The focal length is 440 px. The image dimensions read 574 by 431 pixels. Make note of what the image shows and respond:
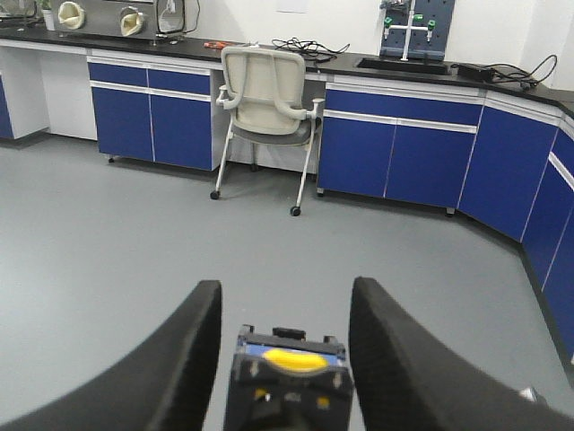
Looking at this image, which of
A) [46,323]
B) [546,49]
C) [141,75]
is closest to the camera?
[46,323]

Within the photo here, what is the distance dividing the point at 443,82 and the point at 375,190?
26.61 inches

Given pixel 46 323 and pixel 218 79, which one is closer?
pixel 46 323

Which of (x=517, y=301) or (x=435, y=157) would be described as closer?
(x=517, y=301)

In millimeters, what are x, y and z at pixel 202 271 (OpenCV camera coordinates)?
(-356, 302, 1911)

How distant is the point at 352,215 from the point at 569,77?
1227 mm

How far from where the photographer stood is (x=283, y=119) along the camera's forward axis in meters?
2.301

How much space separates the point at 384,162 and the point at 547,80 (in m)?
0.866

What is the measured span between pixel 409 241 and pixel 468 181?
18.82 inches

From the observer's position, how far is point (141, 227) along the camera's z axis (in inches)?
87.68

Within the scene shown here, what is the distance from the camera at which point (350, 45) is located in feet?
9.642

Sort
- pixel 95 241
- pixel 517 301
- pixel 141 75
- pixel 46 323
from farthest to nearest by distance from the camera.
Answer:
pixel 141 75
pixel 95 241
pixel 517 301
pixel 46 323

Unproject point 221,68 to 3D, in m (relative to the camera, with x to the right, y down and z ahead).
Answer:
(-0.354, -0.734, 2.464)

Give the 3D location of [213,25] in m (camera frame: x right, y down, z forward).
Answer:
(-0.498, -1.228, 3.121)

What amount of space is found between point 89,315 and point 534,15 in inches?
109.36

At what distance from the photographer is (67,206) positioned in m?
2.396

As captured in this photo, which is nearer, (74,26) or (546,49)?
(546,49)

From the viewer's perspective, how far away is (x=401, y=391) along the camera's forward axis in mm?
78

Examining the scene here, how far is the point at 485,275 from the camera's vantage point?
199.9 centimetres

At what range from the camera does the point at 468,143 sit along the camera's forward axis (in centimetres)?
229.4

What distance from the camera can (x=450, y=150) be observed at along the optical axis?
7.656 ft

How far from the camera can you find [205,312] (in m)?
0.097
